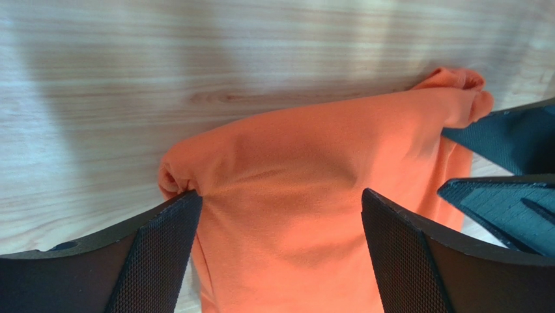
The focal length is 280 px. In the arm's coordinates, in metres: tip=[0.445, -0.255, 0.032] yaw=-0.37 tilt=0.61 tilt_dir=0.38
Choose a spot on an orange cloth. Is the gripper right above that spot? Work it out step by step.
Orange cloth: pixel (305, 182)
Where the gripper would land: (279, 193)
Error right in the picture ~ 0.014 m
Error up in the picture ~ 0.005 m
Picture right, in the arm's axes = (cos(yaw), sin(yaw)) = (cos(-0.37), sin(-0.37)) = (0.932, -0.362)
Picture up, in the arm's axes = (-sin(yaw), cos(yaw)) = (0.362, 0.932)
Move = error right * picture right + error up * picture up = 0.014 * (0.932, -0.362) + 0.005 * (0.362, 0.932) = (0.015, 0.000) m
Target = tip + move = (0.445, -0.255) + (0.015, 0.000) = (0.460, -0.255) m
Length of the move = sqrt(0.015**2 + 0.000**2) = 0.015 m
Lined up (within 0.02 m)? 0.015 < 0.02, so yes
